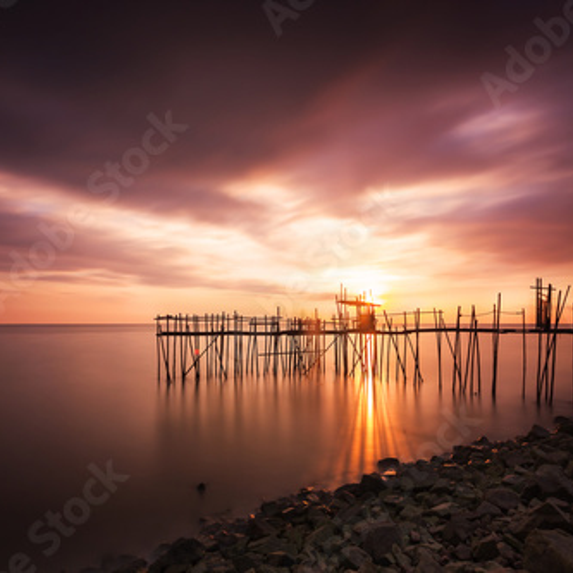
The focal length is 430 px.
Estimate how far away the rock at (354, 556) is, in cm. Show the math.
Endpoints: (341, 558), (370, 558)
True size ~ 36.2 cm
Size in the image = 370 - 341 = 29 px
Distance = focal length * true size / size in the image = 430 * 36.2 / 29 = 536.8 cm
